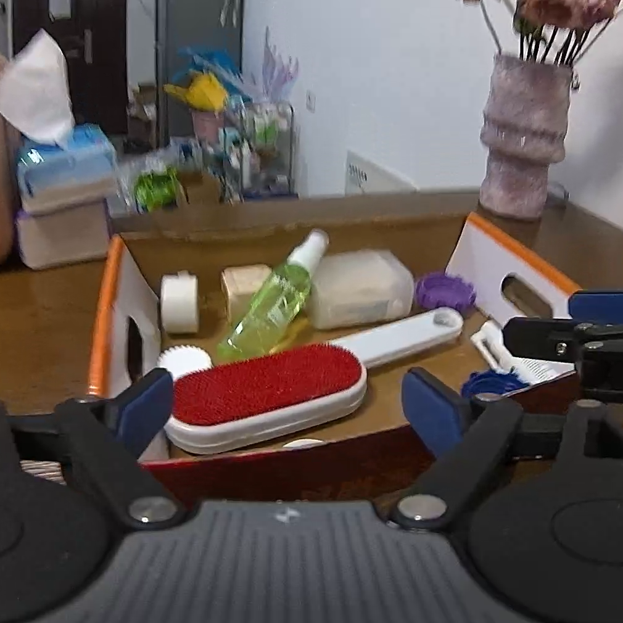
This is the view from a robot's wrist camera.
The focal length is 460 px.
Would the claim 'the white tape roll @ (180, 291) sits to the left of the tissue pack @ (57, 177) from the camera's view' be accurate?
No.
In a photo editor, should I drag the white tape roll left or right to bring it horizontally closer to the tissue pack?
Left.
